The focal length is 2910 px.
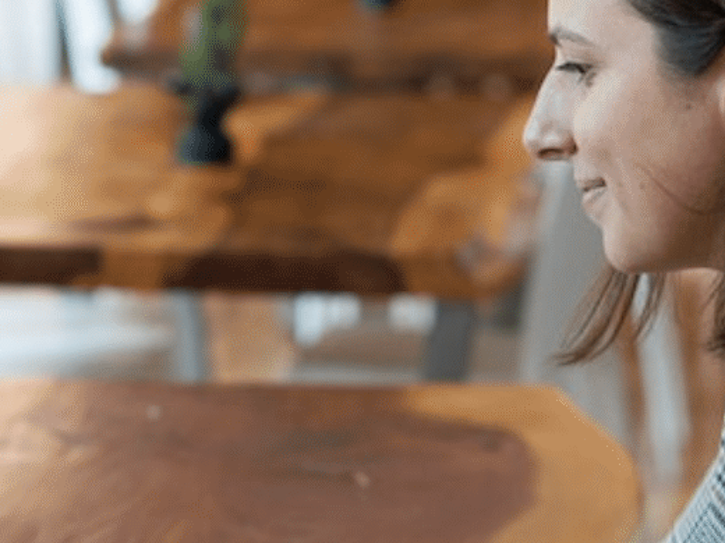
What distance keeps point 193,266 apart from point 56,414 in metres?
0.74

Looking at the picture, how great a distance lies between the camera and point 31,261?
344 centimetres

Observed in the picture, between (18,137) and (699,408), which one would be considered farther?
(699,408)

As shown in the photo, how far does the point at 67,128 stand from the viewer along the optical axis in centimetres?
454

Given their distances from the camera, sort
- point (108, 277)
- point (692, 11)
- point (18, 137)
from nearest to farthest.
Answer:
point (692, 11) < point (108, 277) < point (18, 137)

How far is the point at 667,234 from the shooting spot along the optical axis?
61.1 inches

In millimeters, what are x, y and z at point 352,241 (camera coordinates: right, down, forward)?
(-13, -36, 3523)

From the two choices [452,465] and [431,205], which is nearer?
[452,465]

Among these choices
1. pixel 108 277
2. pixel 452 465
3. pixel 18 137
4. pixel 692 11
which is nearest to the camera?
pixel 692 11

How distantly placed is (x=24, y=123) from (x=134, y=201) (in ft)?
2.72

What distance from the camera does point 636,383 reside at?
20.0 ft

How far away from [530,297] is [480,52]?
79.8 inches

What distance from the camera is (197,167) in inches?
162

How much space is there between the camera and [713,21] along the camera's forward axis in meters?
1.48

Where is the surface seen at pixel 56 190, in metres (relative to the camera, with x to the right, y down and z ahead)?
(-0.41, -0.11, 3.89)

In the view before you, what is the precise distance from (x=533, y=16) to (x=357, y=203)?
8.55 feet

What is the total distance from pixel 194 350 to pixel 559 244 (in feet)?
2.45

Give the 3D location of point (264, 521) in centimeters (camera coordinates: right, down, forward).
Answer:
(-8, 20, 232)

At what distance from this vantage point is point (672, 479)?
5.19 metres

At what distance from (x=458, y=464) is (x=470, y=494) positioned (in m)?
0.11

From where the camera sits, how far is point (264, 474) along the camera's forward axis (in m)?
2.49

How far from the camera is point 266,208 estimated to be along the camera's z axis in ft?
12.4

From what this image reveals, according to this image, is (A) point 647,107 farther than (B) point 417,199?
No
